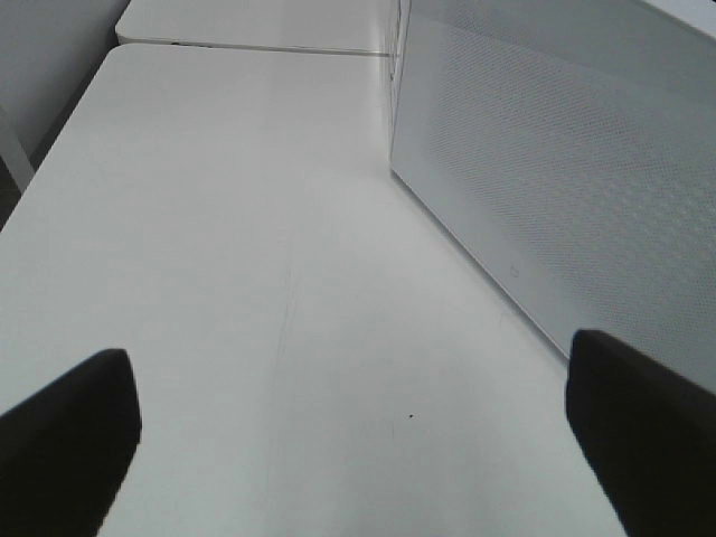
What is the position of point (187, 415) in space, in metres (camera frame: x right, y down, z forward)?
(-0.112, 0.114, 0.368)

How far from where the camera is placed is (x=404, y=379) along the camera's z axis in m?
0.391

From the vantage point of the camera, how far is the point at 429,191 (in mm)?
496

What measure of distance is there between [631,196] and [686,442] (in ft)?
0.837

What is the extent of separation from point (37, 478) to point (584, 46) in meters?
0.314

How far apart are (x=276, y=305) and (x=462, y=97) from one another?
0.212m

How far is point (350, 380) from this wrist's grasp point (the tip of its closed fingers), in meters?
0.276

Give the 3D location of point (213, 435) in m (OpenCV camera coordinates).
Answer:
(-0.092, 0.124, 0.360)

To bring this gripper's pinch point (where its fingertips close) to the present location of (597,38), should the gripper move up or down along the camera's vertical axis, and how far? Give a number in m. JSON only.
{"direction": "up", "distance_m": 0.141}

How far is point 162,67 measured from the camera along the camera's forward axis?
0.660m

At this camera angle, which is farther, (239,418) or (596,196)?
(239,418)

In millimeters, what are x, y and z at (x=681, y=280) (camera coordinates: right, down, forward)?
(175, 19, 299)

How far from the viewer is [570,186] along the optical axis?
34.6 centimetres

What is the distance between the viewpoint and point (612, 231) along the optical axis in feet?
1.078

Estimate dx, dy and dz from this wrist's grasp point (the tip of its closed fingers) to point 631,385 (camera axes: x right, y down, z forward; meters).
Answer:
(0.048, -0.007, -0.023)

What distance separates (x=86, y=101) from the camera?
61.0 cm

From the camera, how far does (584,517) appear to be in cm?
33.3

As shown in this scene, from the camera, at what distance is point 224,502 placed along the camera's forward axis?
0.332 meters

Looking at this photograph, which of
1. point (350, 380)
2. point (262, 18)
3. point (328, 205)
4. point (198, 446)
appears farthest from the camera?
point (262, 18)

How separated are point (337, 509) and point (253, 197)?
285mm

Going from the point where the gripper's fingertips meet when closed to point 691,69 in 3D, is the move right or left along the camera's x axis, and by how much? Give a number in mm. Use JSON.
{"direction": "right", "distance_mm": 156}

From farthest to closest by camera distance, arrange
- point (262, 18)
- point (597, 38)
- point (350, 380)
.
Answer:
point (262, 18) → point (350, 380) → point (597, 38)

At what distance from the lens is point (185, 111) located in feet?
1.974

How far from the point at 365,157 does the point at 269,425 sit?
0.292 meters

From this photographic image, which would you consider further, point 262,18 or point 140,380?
point 262,18

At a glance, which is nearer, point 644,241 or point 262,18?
point 644,241

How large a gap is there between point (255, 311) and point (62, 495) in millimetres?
336
